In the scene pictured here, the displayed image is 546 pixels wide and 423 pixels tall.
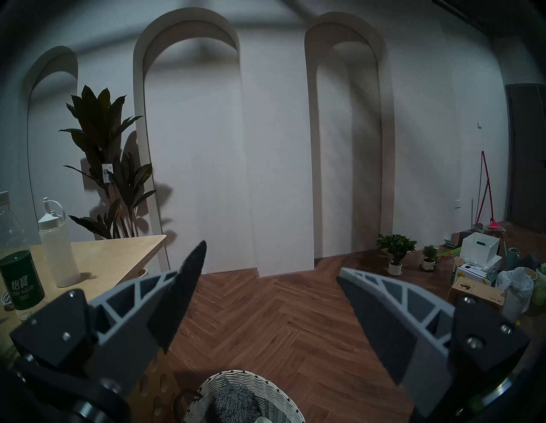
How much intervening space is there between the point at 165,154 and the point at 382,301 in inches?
73.95

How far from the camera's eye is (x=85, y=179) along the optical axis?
1384 mm

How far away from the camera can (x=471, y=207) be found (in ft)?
7.585

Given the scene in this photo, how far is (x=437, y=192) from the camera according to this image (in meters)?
1.916

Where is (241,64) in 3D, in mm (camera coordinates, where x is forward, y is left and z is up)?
(1420, 210, 1081)

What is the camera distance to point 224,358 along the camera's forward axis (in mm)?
983

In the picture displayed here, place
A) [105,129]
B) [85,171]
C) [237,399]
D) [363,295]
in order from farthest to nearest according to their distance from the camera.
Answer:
[85,171] > [105,129] > [237,399] > [363,295]

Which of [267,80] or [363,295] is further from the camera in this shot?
[267,80]

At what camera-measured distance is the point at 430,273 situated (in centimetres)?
154.0

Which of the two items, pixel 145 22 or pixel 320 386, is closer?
pixel 320 386

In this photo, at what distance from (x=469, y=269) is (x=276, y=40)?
2138 millimetres

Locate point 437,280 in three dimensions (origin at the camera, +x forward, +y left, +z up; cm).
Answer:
(143.5, -129.9, -53.1)

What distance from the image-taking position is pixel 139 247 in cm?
48.8

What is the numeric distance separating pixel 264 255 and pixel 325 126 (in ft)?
4.086

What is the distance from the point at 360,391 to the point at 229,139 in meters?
1.809

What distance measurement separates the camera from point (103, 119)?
3.697 feet

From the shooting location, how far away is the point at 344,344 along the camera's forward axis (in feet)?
3.342

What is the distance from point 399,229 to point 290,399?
1.892 metres

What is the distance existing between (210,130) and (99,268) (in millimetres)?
1505

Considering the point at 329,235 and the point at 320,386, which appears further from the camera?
the point at 329,235

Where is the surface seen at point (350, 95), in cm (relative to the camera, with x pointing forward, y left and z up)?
(178.4, -73.3, 106.3)

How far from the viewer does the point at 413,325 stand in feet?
0.187

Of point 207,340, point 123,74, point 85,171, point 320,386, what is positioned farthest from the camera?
point 85,171
